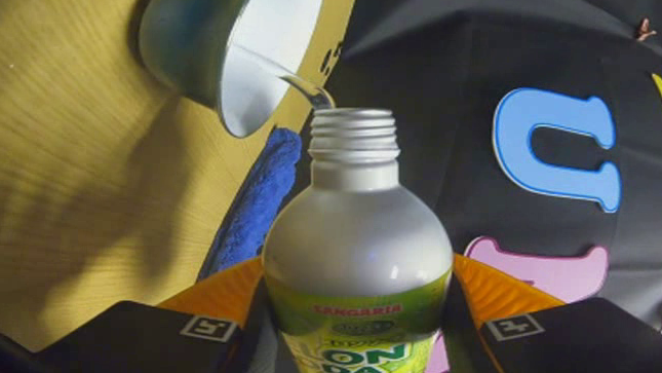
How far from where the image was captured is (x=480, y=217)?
19.83 inches

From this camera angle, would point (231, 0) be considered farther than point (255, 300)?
No

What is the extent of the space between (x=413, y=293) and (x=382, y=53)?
0.613m

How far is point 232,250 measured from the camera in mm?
351

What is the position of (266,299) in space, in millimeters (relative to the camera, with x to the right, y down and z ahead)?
(-24, 48, 112)

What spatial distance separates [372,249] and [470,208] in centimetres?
47.8

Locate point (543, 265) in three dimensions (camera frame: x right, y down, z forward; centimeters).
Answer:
(35.1, 17.1, 45.7)

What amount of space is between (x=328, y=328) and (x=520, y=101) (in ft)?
2.004

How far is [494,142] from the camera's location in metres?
0.532

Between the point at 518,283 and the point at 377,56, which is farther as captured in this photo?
the point at 377,56

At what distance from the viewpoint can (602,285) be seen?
43.0cm

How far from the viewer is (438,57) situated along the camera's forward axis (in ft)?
1.833

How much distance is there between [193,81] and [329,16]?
0.408m

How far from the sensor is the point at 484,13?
498mm

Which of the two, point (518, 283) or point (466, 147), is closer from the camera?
point (518, 283)

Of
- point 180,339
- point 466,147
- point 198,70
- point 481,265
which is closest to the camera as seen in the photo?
point 180,339

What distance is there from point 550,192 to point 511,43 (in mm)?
339

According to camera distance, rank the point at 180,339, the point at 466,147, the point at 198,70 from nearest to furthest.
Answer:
the point at 180,339 < the point at 198,70 < the point at 466,147

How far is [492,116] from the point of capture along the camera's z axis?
0.549 metres

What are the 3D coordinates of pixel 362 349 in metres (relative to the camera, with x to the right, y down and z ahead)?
(0.009, 0.065, 0.100)

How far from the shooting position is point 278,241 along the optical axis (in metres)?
0.102

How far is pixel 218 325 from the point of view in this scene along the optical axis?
8.5 cm

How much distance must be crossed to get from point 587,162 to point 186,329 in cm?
69.4
